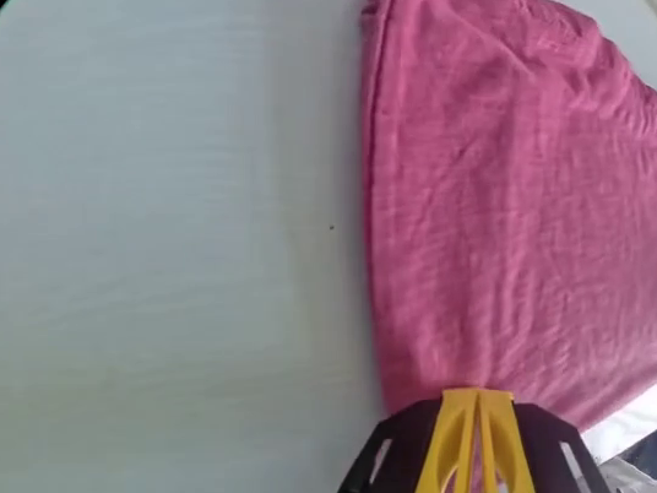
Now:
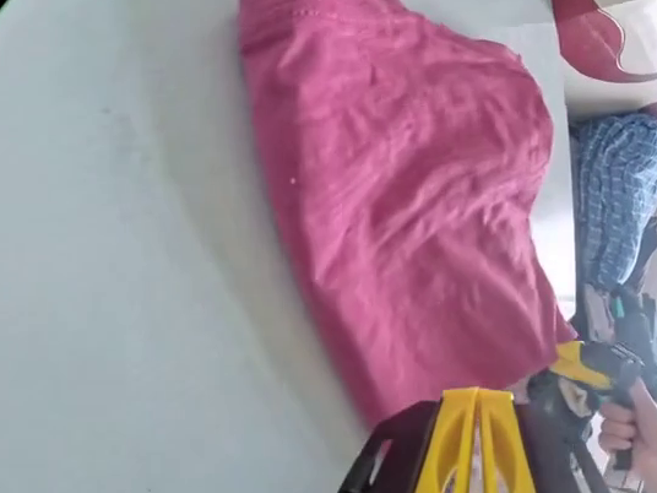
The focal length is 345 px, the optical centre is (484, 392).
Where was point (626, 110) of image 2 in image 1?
out of view
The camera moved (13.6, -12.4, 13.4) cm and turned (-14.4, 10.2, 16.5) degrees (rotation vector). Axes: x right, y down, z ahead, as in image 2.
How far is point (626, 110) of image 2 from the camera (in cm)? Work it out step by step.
Same point in image 1: out of view, so can't triangulate
Depth by eye ≈ 92.4 cm
